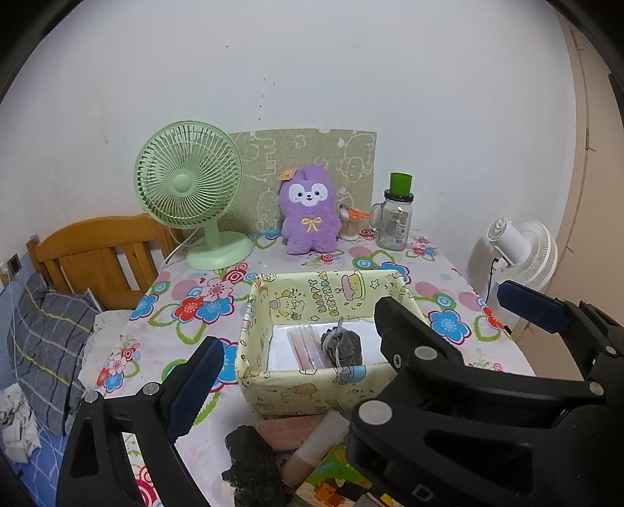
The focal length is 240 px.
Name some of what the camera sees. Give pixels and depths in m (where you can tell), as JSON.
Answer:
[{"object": "green desk fan", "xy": [187, 187], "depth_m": 0.358}, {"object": "clear pink-striped packet", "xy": [304, 347]}, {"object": "wooden headboard", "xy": [98, 254]}, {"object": "pink sponge", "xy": [289, 429], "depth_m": 0.220}, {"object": "swab holder", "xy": [351, 226], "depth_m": 0.595}, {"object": "yellow cartoon-print fabric box", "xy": [312, 390], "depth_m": 0.197}]

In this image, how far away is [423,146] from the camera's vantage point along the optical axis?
1.851ft

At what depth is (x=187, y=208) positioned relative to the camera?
0.386 metres

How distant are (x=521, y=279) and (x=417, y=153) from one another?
51.6 cm

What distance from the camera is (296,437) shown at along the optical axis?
0.212 metres

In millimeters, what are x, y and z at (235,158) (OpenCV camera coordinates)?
(-142, -205, 379)

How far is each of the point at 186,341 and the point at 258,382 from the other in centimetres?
21.5

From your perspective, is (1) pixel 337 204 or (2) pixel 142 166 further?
(1) pixel 337 204

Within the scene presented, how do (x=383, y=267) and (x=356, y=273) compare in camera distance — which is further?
(x=383, y=267)

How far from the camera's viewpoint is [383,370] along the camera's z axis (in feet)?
0.630

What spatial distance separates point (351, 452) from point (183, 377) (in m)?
0.067

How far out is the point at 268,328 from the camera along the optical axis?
320 millimetres

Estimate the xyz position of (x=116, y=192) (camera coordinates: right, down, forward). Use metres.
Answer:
(-0.609, -0.247, 0.520)

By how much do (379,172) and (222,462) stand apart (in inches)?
27.38

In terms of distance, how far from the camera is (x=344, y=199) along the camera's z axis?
63.9cm

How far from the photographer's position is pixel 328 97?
48.2 cm

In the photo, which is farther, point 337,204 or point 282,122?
point 337,204

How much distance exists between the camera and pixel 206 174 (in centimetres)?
36.3
